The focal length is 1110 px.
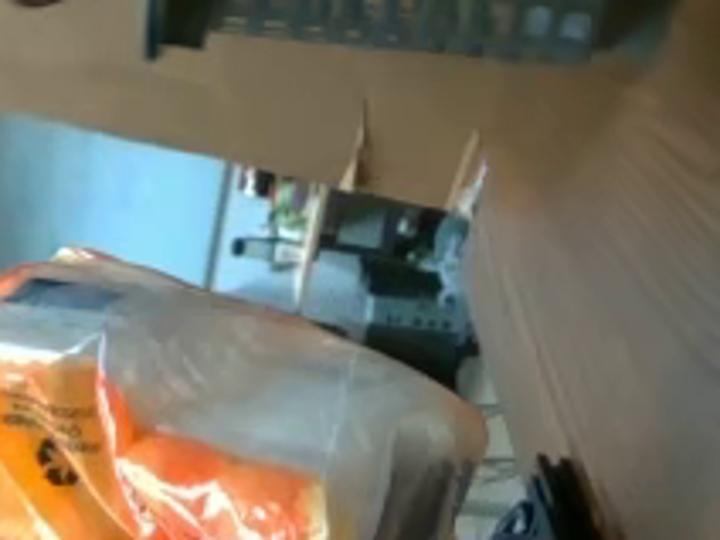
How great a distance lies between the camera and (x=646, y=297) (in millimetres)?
567

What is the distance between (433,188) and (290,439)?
923 millimetres

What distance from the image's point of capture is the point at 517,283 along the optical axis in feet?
2.632

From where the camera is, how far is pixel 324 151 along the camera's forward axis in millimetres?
986

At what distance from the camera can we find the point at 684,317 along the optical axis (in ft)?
1.707

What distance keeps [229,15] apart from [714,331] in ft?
0.955

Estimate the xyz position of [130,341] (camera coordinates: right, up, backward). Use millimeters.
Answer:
(-23, -7, -107)

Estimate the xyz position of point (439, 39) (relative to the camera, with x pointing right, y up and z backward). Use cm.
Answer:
(4.3, 12.7, -60.9)

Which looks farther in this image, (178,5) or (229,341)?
(178,5)

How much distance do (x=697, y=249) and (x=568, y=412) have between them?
16.1 cm

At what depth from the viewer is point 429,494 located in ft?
0.323

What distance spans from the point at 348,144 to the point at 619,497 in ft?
1.672

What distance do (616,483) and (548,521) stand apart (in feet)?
0.136

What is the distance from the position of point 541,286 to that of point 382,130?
29.3cm

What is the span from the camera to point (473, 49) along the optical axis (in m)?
0.612

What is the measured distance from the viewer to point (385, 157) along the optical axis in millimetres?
996

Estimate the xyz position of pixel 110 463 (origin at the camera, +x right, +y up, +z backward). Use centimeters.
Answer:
(-2.4, -1.8, -10.4)

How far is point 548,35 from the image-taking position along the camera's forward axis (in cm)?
60.7

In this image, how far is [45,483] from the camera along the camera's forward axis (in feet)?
0.356
